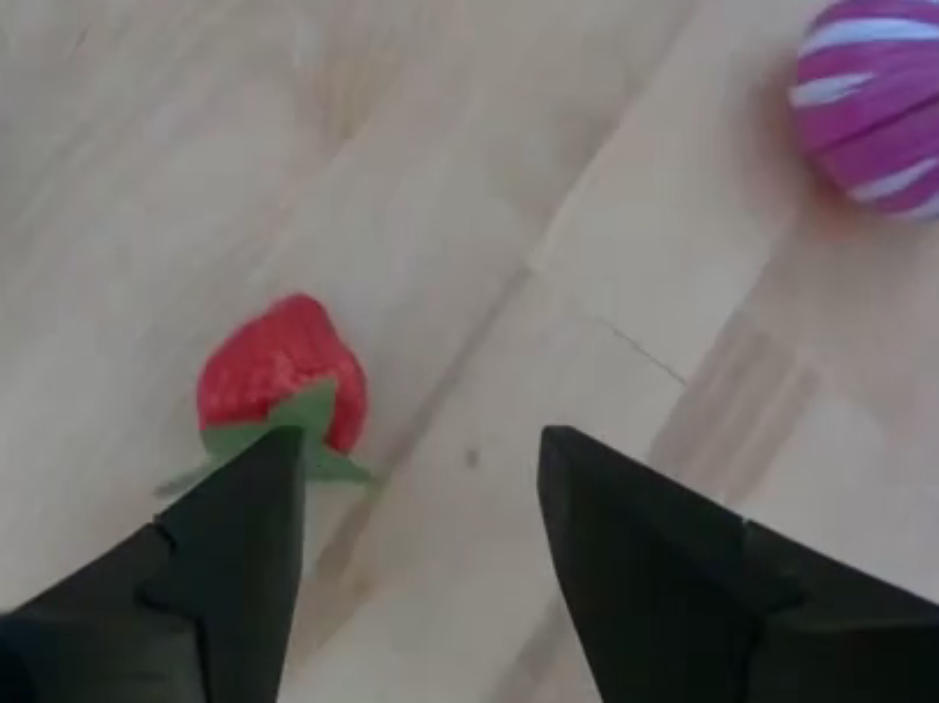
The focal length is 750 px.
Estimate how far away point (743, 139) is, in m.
0.174
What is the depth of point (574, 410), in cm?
16.5
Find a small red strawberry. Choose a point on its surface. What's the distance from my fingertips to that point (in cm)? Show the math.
Where the fingertips would meet: at (429, 465), depth ≈ 11.0 cm
Small red strawberry: at (281, 378), depth ≈ 13.0 cm
Forward = object depth - fingertip depth = 13.0 - 11.0 = 2.0 cm
Right of the fingertips ≈ -2.4 cm
Down from the fingertips ≈ -1.2 cm
Distance = √(forward² + right² + down²) = √(2.0² + (-2.4)² + (-1.2)²) = 3.3 cm
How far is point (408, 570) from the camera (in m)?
0.158
